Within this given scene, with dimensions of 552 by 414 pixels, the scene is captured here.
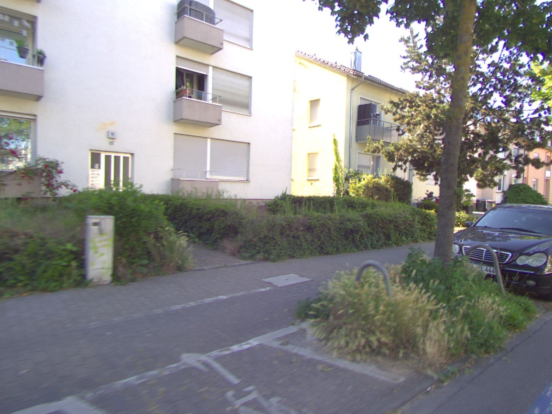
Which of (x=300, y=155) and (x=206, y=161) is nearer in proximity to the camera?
(x=206, y=161)

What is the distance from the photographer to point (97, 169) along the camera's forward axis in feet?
39.7

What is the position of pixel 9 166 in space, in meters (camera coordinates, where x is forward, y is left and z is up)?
(10.86, 8.03, 1.19)

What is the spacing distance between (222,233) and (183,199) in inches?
100

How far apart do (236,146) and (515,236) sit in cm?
1154

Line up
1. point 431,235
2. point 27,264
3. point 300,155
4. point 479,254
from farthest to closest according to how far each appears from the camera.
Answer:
point 300,155
point 431,235
point 479,254
point 27,264

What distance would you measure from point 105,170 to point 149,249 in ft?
24.6

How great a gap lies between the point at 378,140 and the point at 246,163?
6761mm

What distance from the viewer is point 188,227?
951 centimetres

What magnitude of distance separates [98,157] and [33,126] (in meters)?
1.97

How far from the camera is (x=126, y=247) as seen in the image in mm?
5750

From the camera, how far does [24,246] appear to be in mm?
4868

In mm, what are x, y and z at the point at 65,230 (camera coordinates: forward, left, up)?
(6573, 3829, -404)

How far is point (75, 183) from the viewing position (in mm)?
11550

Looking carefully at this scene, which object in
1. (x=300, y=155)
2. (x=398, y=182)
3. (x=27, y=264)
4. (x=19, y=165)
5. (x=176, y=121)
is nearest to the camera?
(x=27, y=264)

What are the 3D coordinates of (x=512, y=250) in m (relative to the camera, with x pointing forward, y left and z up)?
(5.54, -3.63, -0.64)

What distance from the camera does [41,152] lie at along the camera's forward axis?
10.9m

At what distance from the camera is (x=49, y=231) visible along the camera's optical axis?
6210 millimetres

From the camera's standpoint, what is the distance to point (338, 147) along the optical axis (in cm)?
2039

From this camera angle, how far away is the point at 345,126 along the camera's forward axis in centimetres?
2002

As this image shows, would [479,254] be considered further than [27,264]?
Yes

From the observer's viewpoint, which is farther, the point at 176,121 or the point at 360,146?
the point at 360,146

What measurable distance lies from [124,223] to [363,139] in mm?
16950
